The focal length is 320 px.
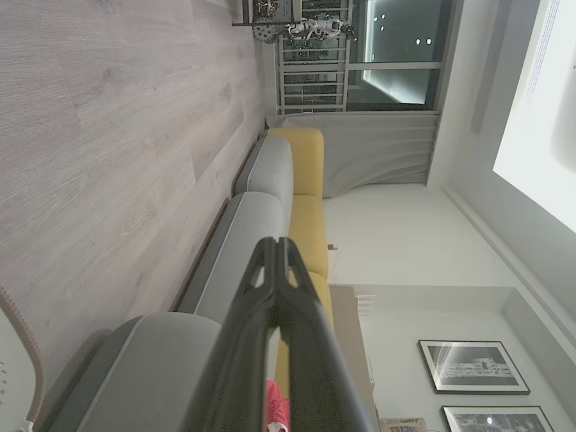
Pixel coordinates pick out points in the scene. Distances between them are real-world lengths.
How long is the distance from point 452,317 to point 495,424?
0.88m

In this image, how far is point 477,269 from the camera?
9.115 ft

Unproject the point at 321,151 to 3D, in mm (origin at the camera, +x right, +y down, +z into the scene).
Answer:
(336, -660, 3160)

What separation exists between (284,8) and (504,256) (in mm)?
3080

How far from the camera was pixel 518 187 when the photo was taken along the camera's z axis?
299.8 cm

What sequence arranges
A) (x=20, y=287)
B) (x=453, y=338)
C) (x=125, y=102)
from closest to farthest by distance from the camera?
1. (x=20, y=287)
2. (x=125, y=102)
3. (x=453, y=338)

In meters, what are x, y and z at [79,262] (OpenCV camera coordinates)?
(-0.461, 0.102, 0.680)

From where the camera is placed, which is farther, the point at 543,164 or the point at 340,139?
the point at 340,139

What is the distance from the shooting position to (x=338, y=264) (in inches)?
110.14

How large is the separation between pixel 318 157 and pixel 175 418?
2.77 meters

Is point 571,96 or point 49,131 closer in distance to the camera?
point 49,131

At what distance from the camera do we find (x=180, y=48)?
119.8cm

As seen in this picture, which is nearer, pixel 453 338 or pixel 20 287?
pixel 20 287

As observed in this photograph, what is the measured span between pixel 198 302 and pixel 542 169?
11.137 feet

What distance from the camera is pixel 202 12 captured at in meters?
1.45

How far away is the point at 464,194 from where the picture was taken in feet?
12.71

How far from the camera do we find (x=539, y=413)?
6.558ft

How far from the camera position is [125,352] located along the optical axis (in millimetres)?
637

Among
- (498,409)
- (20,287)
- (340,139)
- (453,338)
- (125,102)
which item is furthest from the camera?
(340,139)

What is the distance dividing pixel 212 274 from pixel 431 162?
361.2 centimetres

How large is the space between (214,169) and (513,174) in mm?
3067

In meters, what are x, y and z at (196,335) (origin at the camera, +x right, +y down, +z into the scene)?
(-0.204, 0.264, 0.692)

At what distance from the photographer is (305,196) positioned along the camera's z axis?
321.7 centimetres
